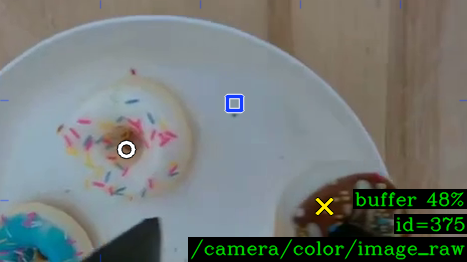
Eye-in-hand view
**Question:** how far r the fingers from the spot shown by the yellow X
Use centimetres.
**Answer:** about 3.3 centimetres

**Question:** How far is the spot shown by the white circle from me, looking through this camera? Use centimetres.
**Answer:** about 13.1 centimetres

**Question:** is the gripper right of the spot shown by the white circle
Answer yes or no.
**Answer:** yes

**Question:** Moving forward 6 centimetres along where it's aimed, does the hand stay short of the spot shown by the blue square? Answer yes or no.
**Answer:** no

